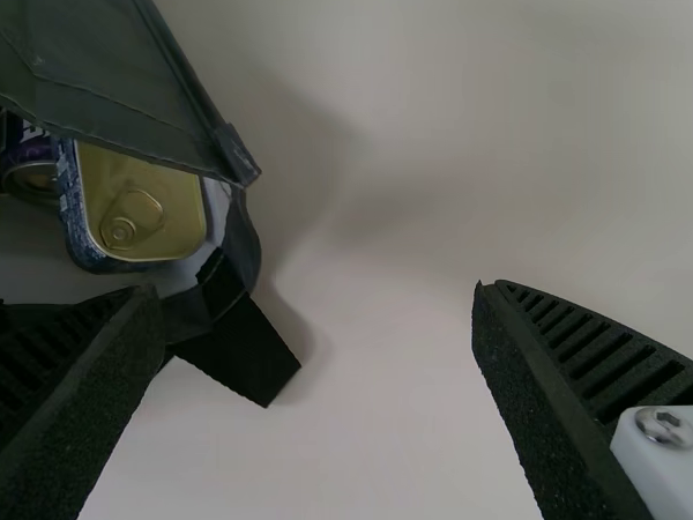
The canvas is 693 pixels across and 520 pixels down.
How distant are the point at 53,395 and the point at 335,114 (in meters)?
0.213

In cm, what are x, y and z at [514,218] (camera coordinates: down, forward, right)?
(-1.9, 21.6, 8.0)

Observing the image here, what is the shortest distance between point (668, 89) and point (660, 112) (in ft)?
0.042

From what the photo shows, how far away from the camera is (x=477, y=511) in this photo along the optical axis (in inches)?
7.40

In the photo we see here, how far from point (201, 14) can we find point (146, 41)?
11.5 centimetres

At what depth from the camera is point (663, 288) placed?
192 millimetres

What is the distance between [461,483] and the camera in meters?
0.192

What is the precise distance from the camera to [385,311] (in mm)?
220

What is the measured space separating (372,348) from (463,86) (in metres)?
0.145

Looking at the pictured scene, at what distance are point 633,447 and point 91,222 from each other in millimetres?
212

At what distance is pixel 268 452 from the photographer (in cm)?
21.6

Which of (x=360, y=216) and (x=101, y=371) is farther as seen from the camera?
(x=360, y=216)

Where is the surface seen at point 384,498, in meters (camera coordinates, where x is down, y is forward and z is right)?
(0.106, 0.198, 0.017)

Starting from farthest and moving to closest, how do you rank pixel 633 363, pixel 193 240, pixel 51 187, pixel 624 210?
pixel 51 187 → pixel 193 240 → pixel 624 210 → pixel 633 363

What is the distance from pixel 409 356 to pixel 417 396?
0.019 m

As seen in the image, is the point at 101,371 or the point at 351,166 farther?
the point at 351,166

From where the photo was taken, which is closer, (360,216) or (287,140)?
(360,216)

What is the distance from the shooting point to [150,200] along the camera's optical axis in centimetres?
22.0

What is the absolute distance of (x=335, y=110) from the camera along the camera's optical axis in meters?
0.256

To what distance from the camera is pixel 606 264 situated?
20.0cm

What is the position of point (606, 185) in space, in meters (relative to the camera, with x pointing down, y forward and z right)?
(-0.035, 0.209, 0.121)

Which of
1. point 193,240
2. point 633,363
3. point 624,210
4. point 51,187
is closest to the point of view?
point 633,363

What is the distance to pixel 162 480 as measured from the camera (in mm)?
225
